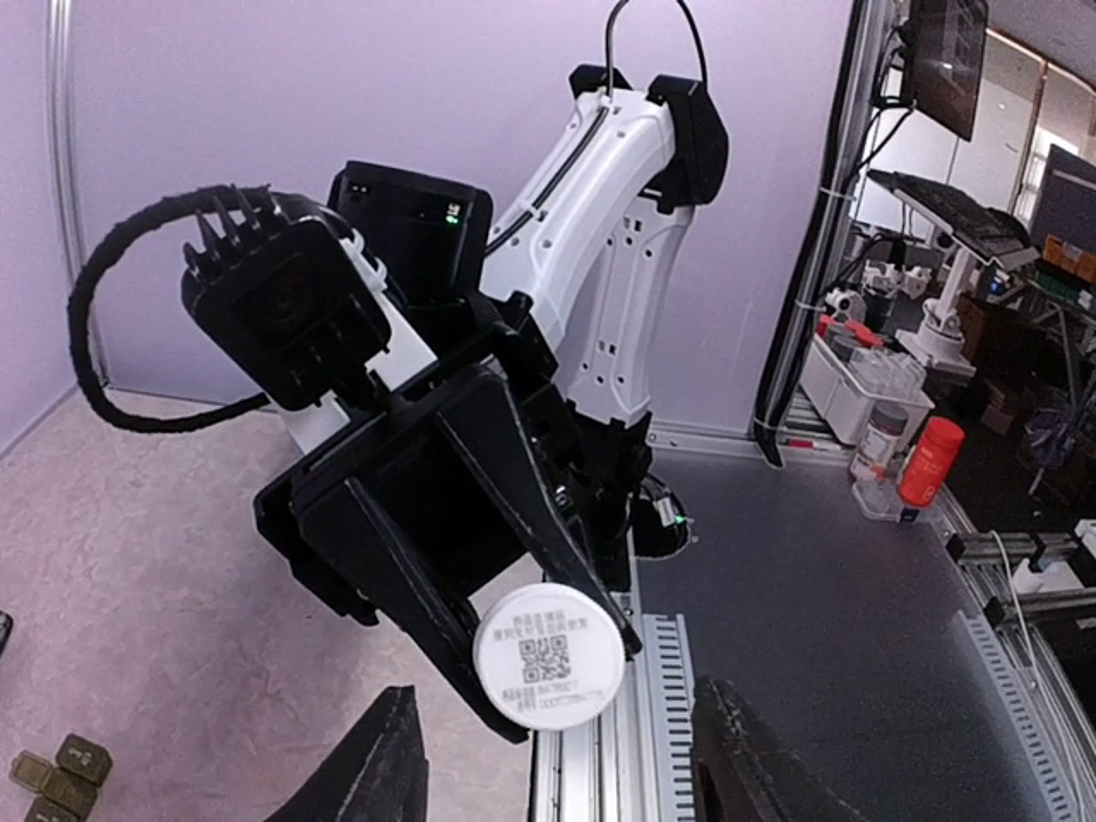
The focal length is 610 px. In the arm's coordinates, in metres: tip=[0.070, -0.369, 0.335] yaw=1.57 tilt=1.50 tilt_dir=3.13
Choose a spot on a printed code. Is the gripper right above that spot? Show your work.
Printed code: pixel (545, 658)
Going straight down, the gripper lands at: (557, 711)
Gap right in the picture ≈ -0.003 m
Gap up in the picture ≈ 0.006 m
Picture right, in the arm's axes = (cos(yaw), sin(yaw)) = (cos(1.57), sin(1.57)) = (0.001, 1.000)
Picture up, in the arm's axes = (-sin(yaw), cos(yaw)) = (-1.000, 0.001)
Move = gap right · picture right + gap up · picture up = -0.003 · (0.001, 1.000) + 0.006 · (-1.000, 0.001) = (-0.006, -0.003) m
Target = tip + move = (0.070, -0.369) + (-0.006, -0.003) = (0.064, -0.372) m
Length of the move = √((-0.006)² + (-0.003)²) = 0.007 m
Lined up (within 0.02 m)? 0.007 < 0.02, so yes
